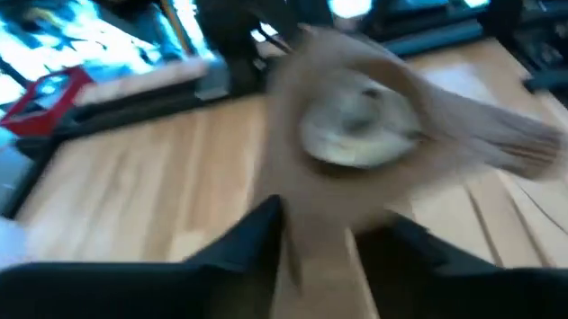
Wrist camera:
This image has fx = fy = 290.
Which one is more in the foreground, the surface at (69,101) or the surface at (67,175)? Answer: the surface at (67,175)
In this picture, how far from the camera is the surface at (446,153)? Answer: 3.0 inches
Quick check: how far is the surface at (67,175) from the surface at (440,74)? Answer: 22.9 inches
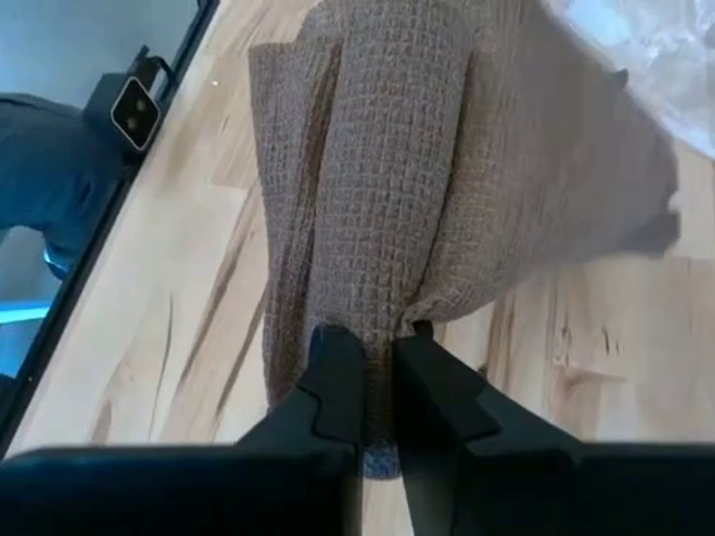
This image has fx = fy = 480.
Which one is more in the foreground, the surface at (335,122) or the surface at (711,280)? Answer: the surface at (335,122)
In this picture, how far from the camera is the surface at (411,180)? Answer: 4.0 inches
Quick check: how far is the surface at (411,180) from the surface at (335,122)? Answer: 0.9 inches
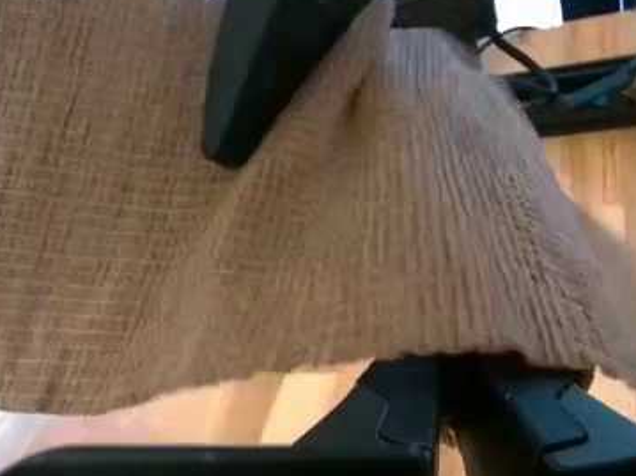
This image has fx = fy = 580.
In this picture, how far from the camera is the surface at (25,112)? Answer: 4.5 inches
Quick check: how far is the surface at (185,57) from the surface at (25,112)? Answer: 1.2 inches
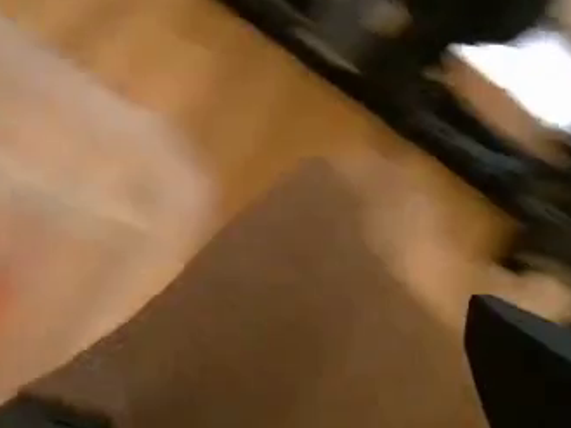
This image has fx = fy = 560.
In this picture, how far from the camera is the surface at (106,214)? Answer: 12.9 inches
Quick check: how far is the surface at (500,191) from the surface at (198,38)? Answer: 11.6 inches
